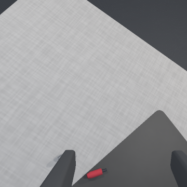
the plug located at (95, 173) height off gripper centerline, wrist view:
174 mm down
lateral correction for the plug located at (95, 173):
left
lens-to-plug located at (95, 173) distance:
365 mm
